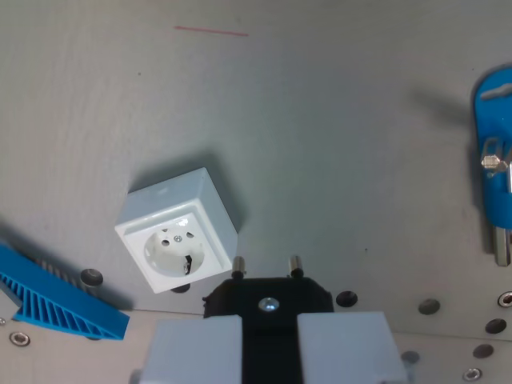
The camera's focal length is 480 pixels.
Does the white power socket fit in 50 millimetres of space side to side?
no
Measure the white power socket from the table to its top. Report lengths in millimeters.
50 millimetres
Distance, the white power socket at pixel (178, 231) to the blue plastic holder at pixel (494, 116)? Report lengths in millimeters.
217 millimetres
